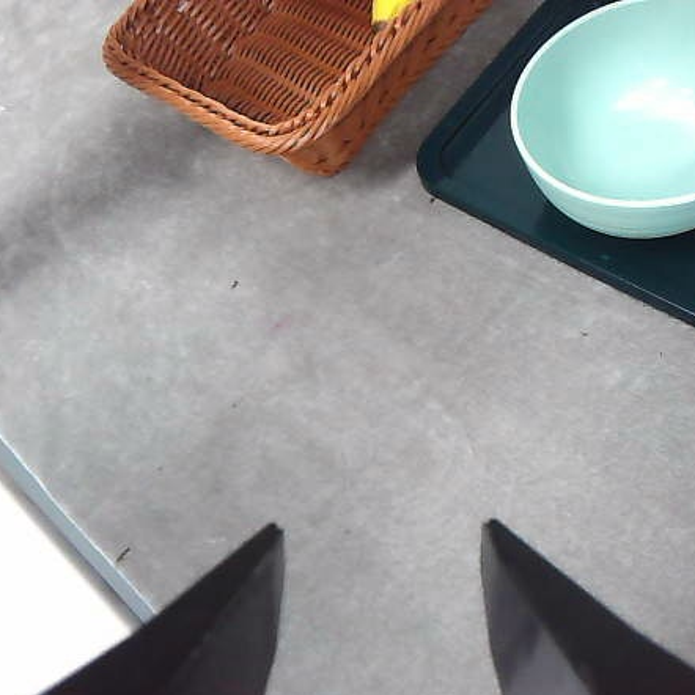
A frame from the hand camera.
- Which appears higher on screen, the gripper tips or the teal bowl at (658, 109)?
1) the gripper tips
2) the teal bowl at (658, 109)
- 2
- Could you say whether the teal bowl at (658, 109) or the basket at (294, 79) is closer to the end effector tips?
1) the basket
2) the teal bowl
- 2
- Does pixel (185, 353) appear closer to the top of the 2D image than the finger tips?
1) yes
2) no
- 1
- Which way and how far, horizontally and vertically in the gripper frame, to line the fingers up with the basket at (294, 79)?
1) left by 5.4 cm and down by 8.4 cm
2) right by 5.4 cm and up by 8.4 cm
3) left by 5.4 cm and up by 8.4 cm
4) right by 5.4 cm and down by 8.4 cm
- 3
